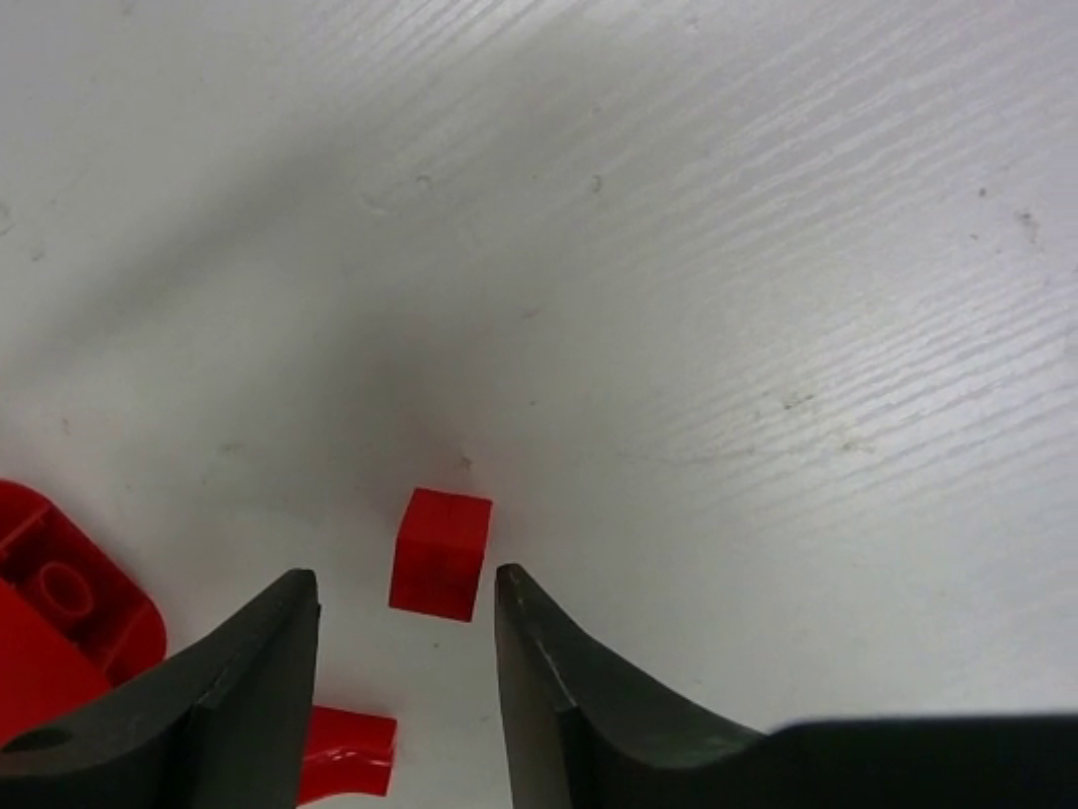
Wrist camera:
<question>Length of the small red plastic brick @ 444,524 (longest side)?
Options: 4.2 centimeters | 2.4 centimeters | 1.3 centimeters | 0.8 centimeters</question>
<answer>2.4 centimeters</answer>
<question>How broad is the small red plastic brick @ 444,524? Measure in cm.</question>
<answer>1.6 centimeters</answer>
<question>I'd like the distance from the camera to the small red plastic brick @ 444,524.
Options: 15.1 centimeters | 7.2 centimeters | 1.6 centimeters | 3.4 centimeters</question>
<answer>15.1 centimeters</answer>
